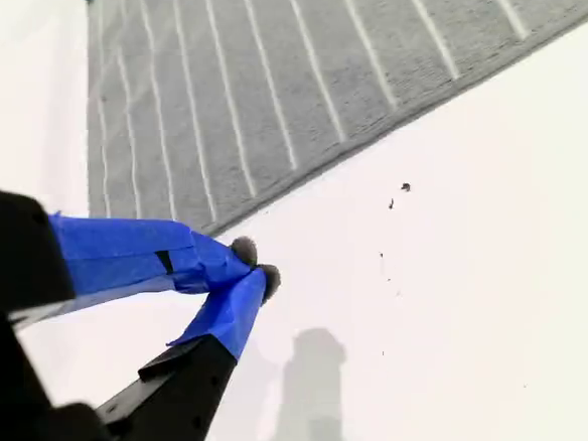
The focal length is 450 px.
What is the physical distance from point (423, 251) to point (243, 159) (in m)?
0.103

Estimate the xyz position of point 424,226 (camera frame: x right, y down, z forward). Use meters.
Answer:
(0.048, 0.002, 0.168)

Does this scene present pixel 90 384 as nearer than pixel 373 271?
No

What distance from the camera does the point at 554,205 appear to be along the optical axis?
14.7 cm

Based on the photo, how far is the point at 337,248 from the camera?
0.607 ft

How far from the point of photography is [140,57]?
0.308 metres

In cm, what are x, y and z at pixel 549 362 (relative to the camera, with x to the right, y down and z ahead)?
(7.7, 4.3, 13.7)

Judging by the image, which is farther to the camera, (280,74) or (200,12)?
(200,12)

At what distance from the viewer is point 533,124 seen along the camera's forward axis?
0.157 m

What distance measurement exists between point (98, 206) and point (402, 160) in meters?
0.204

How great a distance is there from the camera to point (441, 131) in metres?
0.174

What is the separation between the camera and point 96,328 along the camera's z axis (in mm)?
252

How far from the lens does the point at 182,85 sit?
0.271 meters

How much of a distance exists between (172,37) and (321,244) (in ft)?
0.603

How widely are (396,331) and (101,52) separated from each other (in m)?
0.303

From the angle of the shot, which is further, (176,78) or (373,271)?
(176,78)

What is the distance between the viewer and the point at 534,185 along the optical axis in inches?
5.96

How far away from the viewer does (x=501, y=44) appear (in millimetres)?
169

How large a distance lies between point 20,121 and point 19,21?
0.465 feet

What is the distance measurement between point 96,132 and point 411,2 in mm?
225

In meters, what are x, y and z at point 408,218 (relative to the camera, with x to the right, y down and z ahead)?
(0.043, -0.001, 0.172)

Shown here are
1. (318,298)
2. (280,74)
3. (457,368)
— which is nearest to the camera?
(457,368)

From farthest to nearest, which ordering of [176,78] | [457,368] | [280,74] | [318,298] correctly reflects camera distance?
[176,78]
[280,74]
[318,298]
[457,368]
